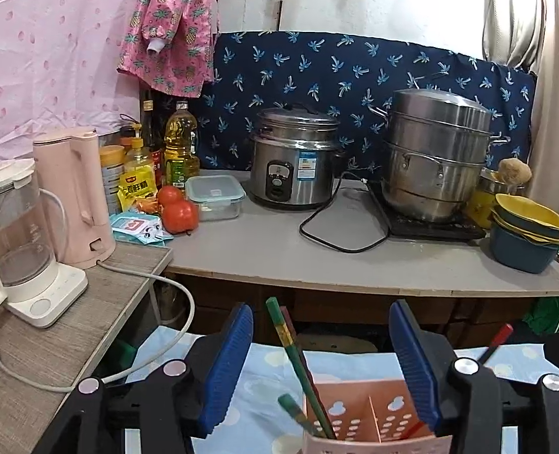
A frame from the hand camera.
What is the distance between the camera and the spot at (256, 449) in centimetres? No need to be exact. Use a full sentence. The spot at (256, 449) appears at a camera distance of 30 centimeters.
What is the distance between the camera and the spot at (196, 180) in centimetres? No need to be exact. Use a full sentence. The spot at (196, 180) appears at a camera distance of 85 centimeters.
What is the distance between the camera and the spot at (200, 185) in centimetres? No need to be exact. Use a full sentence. The spot at (200, 185) appears at a camera distance of 82 centimeters.
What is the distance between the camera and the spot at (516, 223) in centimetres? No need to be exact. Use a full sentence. The spot at (516, 223) appears at a camera distance of 57 centimeters.
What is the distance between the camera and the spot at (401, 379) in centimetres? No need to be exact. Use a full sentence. The spot at (401, 379) appears at a camera distance of 24 centimeters.
